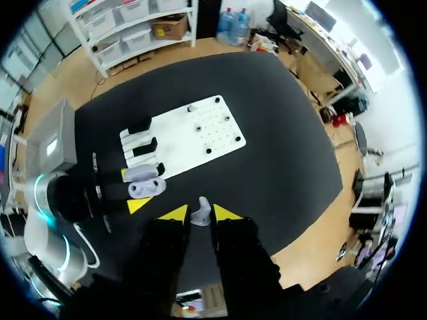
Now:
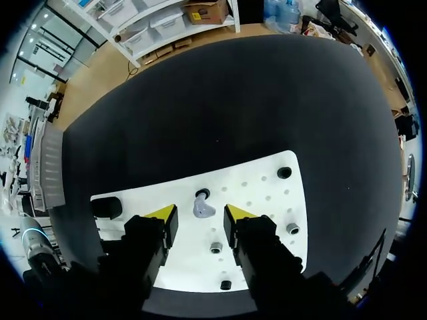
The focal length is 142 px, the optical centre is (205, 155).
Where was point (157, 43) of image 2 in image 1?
[125, 55]
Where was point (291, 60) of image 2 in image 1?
[222, 66]
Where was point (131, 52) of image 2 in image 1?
[101, 63]
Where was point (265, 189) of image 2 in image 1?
[213, 106]
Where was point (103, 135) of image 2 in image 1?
[130, 99]
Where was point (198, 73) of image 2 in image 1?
[182, 73]
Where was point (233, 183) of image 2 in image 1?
[201, 105]
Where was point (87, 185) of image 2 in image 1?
[113, 130]
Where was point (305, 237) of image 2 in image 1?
[237, 123]
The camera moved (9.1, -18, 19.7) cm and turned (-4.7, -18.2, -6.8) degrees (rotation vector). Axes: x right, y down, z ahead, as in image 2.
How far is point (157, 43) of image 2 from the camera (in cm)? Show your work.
Same point in image 1: (125, 55)
Lens distortion: too large to triangulate
Depth ≈ 100.6 cm
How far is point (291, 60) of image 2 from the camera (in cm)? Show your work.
Same point in image 1: (222, 66)
Lens distortion: too large to triangulate
Depth ≈ 13.6 cm
